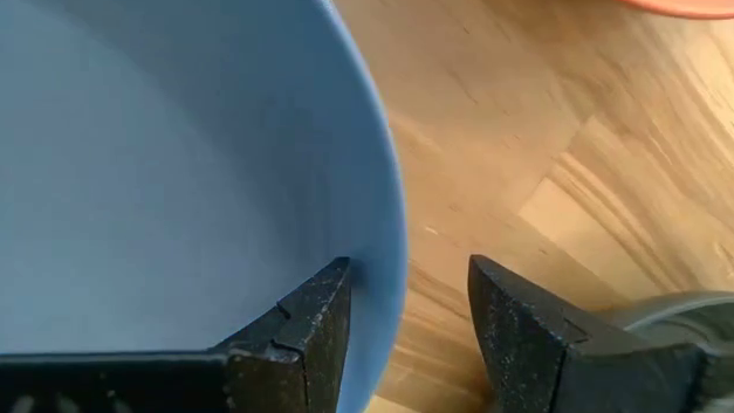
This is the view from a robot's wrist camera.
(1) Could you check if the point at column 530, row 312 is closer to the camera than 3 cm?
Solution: no
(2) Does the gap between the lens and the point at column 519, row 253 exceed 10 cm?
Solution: yes
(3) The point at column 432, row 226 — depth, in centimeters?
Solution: 13.2 cm
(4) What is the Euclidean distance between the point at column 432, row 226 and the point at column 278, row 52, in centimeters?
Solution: 7.4 cm
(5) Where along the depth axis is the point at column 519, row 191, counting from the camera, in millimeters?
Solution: 136 mm
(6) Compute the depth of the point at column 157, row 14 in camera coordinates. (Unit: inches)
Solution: 3.8 in
